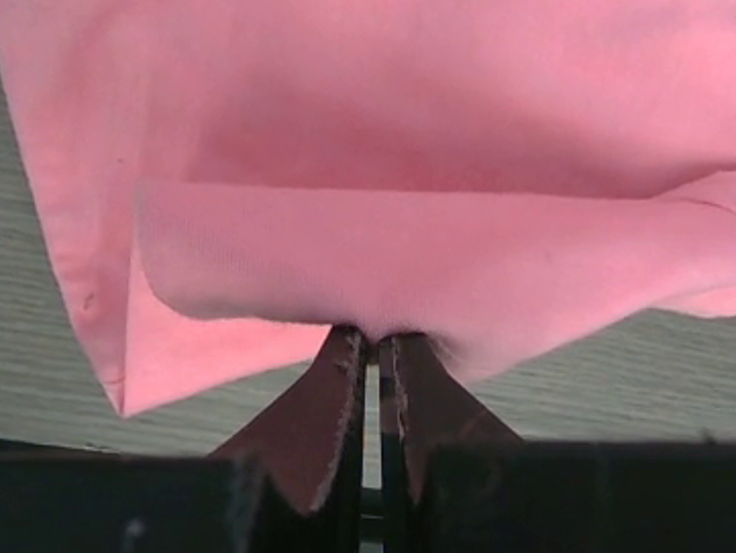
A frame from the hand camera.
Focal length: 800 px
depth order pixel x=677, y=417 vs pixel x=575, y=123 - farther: pixel x=677, y=417
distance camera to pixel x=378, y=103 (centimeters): 21.1
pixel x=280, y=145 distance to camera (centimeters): 21.1
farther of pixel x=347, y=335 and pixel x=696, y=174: pixel x=696, y=174
